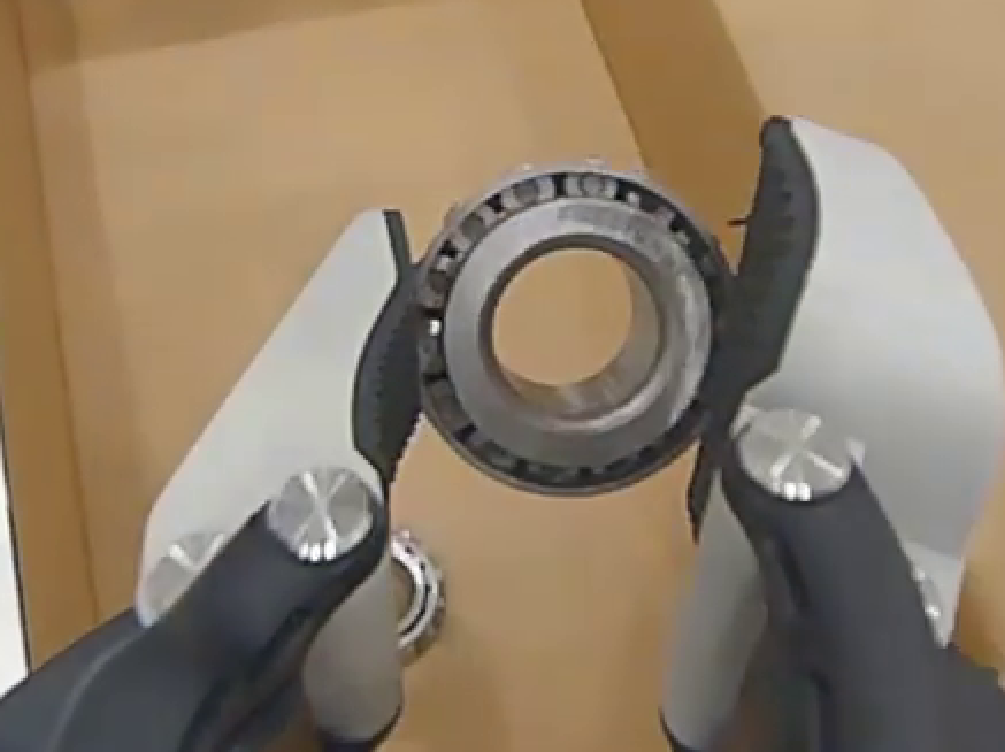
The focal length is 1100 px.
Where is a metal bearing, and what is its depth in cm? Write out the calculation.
Pixel: (612, 426)
Edge pixels: (529, 489), (596, 167)
Size in pixels = √((596 - 529)² + (489 - 167)²) = 329 px
Physical size ≈ 3.8 cm
Depth = focal length · physical size / size in pixels = 1100 · 3.8 / 329 = 12.7 cm
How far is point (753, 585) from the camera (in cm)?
8.4
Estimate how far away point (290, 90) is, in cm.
37.5
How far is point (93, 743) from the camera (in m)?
0.070
